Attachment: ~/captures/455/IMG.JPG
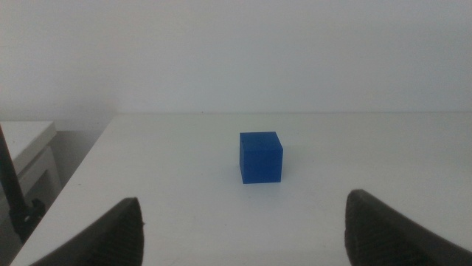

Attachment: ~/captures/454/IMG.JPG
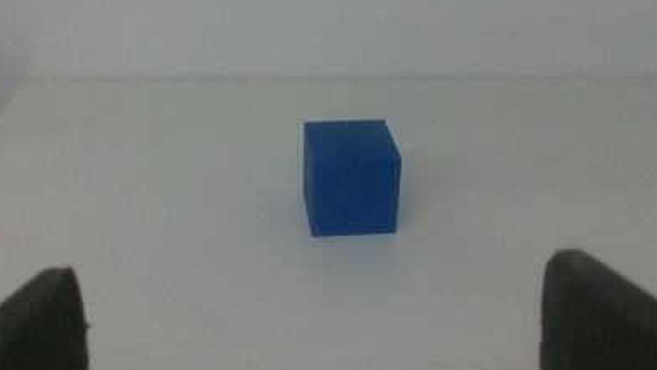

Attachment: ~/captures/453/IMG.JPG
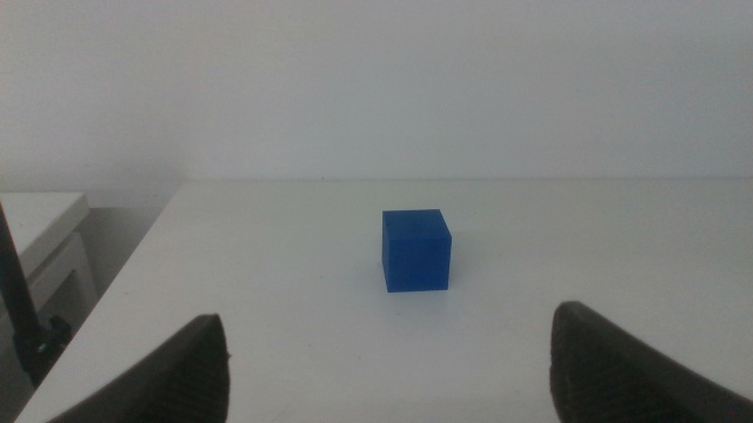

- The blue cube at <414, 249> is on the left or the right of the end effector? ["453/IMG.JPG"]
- Going by the photo, right.
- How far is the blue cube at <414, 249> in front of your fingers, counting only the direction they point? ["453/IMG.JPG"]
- Approximately 275 mm.
